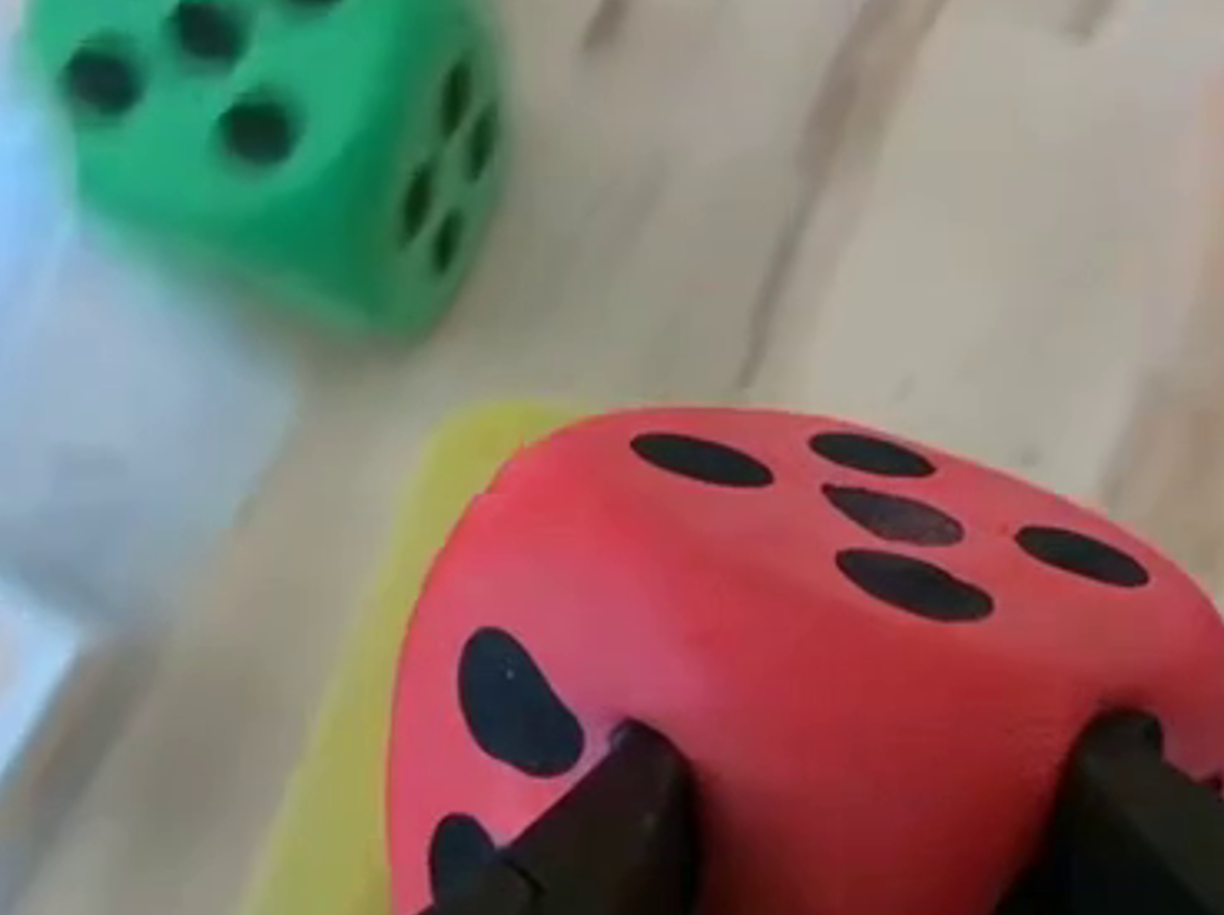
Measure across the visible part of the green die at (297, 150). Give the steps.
Actual size: about 9.6 cm
Opposite edges: (77, 150), (502, 150)
Size in the image = 502 - 77 = 425 px
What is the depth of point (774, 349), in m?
0.29
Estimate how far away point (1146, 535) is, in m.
0.29
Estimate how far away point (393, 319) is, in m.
0.25
